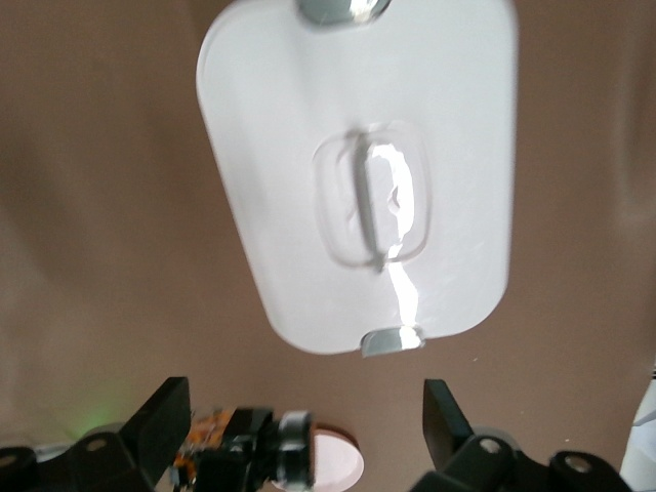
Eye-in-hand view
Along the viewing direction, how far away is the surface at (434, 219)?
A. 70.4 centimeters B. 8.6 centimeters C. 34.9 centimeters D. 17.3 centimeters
C
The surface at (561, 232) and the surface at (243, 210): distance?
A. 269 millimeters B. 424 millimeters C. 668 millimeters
B
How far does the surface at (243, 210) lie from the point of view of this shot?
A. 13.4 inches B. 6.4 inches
A
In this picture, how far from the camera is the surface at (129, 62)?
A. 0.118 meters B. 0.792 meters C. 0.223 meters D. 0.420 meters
D
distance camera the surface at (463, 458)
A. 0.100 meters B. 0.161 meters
A
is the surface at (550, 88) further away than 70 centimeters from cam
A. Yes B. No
B
